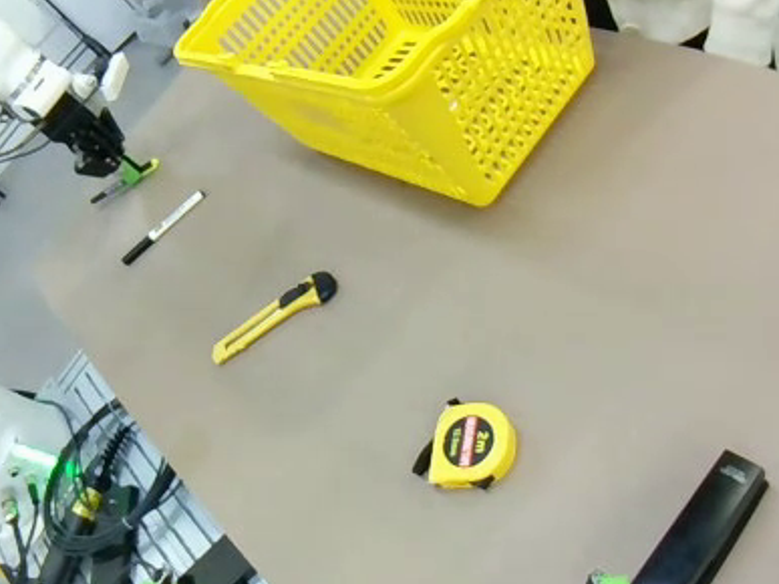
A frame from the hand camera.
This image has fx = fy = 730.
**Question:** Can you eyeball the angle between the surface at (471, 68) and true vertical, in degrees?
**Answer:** ~4 degrees

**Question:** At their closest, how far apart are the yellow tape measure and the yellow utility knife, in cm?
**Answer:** ~19 cm

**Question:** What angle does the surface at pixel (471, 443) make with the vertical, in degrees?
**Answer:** ~89 degrees

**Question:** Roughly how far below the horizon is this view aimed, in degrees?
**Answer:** ~46 degrees

